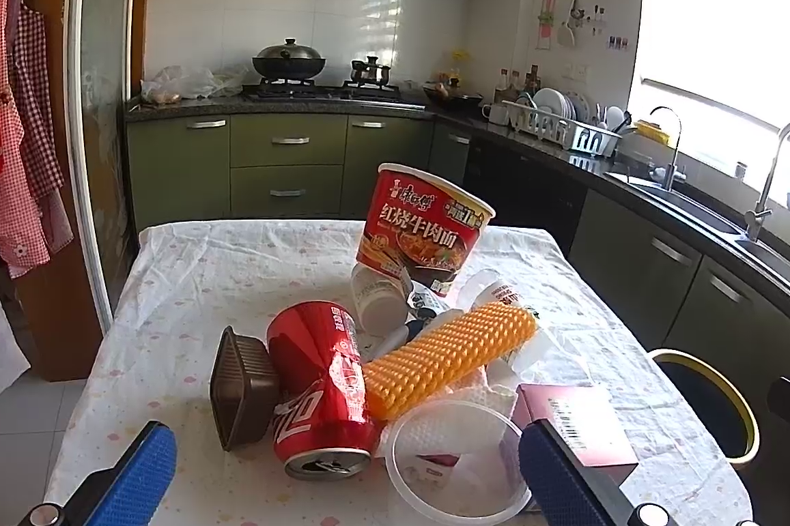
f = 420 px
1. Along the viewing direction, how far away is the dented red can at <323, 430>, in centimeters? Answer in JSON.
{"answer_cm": 22.8}
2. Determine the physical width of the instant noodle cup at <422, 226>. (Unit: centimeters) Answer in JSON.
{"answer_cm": 11.0}
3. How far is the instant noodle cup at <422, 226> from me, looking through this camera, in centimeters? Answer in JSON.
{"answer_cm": 38.4}
